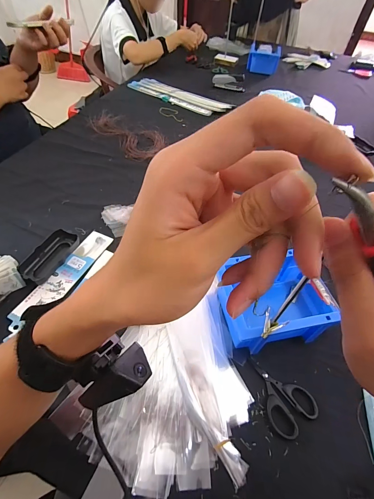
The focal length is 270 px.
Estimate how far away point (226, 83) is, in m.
1.062
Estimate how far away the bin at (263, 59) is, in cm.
126.7
